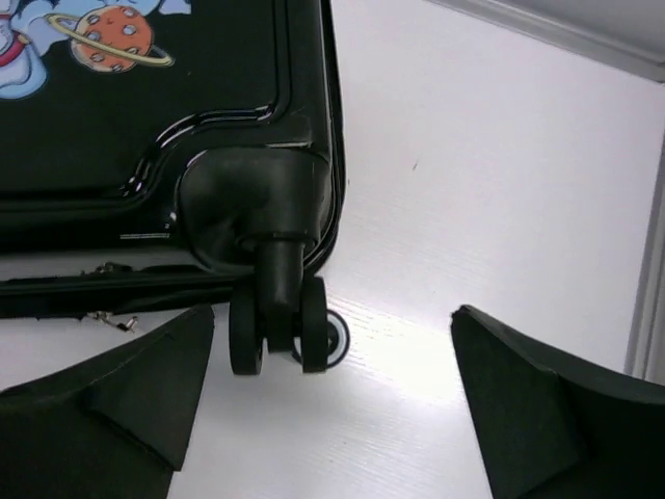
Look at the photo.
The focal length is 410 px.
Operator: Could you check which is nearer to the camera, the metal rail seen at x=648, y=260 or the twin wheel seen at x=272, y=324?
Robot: The twin wheel is nearer the lens.
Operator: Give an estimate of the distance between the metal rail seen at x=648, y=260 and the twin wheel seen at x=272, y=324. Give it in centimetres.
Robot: They're about 44.9cm apart.
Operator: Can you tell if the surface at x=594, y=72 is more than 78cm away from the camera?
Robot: no
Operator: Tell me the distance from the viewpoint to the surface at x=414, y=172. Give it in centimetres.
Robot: Maybe 44.3cm.
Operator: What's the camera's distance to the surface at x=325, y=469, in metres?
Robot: About 0.372m from the camera.
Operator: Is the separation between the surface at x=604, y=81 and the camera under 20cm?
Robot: no
